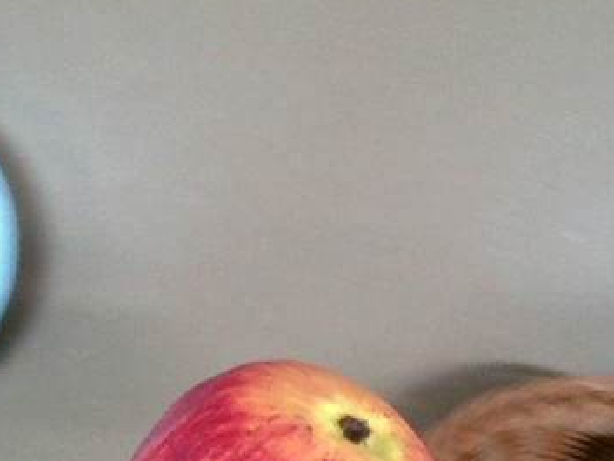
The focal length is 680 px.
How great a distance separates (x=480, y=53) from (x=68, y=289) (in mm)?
291

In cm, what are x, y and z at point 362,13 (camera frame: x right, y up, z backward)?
(3.4, 12.9, -41.7)

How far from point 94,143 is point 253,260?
0.12m

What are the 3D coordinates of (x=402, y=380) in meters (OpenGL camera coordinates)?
(0.060, -0.093, -0.413)

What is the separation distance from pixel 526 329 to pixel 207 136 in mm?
229

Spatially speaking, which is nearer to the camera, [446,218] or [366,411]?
[366,411]

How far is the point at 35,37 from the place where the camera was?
0.43m

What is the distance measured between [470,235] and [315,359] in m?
0.12

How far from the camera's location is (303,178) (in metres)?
0.42

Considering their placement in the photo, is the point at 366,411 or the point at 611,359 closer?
the point at 366,411

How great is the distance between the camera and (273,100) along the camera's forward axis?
419 mm

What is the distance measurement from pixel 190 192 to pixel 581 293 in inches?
9.77

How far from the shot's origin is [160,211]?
421 millimetres

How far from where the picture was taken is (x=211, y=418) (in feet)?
0.44

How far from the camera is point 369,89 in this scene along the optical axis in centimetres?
41.6

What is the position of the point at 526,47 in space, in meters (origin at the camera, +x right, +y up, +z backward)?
(0.131, 0.108, -0.412)

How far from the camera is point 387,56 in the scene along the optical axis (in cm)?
41.6

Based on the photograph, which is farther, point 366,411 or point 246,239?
point 246,239

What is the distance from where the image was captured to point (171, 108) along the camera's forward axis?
0.42 metres

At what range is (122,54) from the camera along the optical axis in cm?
42.4

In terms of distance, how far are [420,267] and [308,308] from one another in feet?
0.24
